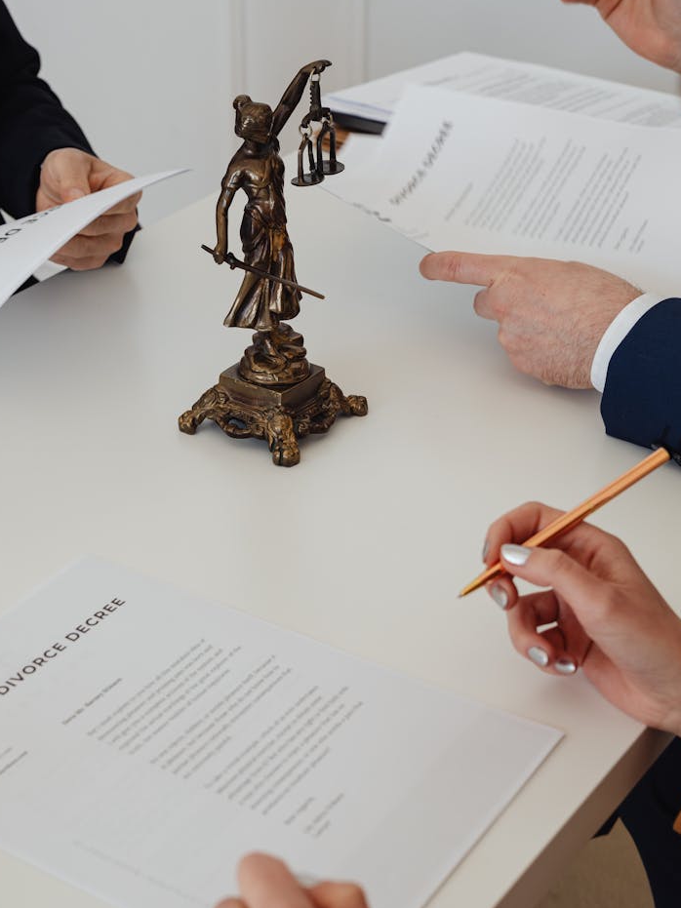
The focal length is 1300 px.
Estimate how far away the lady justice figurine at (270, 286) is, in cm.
104.6
